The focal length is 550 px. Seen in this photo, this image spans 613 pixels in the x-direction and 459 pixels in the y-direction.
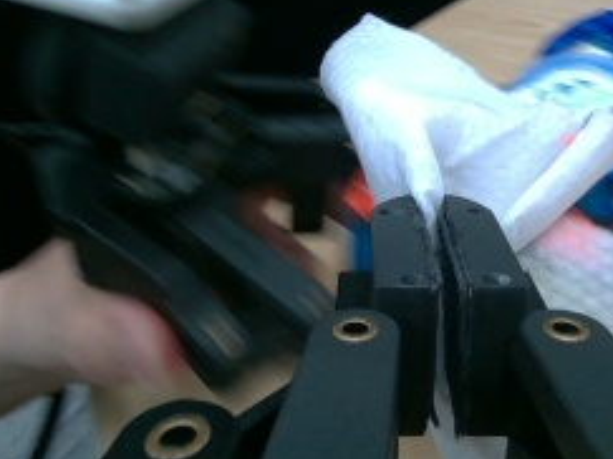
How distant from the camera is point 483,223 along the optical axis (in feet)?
0.302

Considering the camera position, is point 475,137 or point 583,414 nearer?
point 583,414

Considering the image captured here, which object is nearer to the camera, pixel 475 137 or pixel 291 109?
pixel 475 137

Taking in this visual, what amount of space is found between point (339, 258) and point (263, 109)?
0.445 ft

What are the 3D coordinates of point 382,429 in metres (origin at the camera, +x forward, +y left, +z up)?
(0.054, -0.008, -0.020)

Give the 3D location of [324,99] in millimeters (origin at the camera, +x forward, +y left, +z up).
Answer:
(184, -6, 44)

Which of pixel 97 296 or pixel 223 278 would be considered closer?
pixel 223 278

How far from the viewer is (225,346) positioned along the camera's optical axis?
4.95 inches

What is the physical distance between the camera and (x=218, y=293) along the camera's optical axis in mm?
138

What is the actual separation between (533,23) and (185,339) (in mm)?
410

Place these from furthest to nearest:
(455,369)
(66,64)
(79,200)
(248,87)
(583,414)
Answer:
(248,87) → (79,200) → (66,64) → (455,369) → (583,414)

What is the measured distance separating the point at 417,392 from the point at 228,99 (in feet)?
0.406

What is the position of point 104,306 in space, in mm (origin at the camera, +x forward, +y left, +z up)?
(161, 55, -21)

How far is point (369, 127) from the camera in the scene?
0.159 meters

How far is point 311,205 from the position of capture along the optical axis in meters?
0.196

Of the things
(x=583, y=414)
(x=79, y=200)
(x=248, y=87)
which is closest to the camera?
(x=583, y=414)

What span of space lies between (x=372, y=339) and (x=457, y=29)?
1.530 feet

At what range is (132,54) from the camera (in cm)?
12.5

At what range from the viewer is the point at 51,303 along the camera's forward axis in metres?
0.188

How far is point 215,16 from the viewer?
0.143 m

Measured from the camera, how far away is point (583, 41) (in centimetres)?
32.1

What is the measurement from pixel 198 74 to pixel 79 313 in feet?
0.268

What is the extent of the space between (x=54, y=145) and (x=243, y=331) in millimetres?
69
